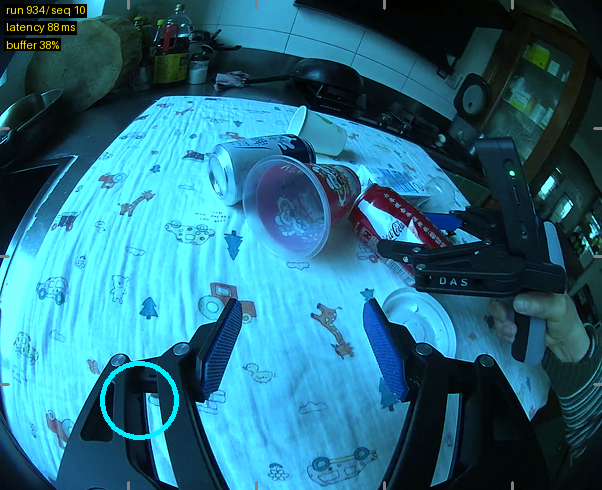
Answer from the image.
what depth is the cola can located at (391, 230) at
That's 8.3 in.

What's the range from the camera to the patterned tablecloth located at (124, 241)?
The camera is 6.8 in from the patterned tablecloth located at (124, 241).

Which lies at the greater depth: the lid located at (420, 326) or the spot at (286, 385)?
The lid located at (420, 326) is deeper.

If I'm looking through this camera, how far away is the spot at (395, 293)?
I'd estimate 8.1 in.

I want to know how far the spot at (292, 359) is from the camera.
Maybe 6.2 in.

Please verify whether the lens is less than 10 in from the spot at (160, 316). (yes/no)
Yes

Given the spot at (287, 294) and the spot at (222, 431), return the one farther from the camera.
The farther one is the spot at (287, 294).

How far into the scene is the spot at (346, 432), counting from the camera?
It's about 5.0 in away.

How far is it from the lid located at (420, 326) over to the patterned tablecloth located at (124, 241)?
Best guess: 11.7 in.

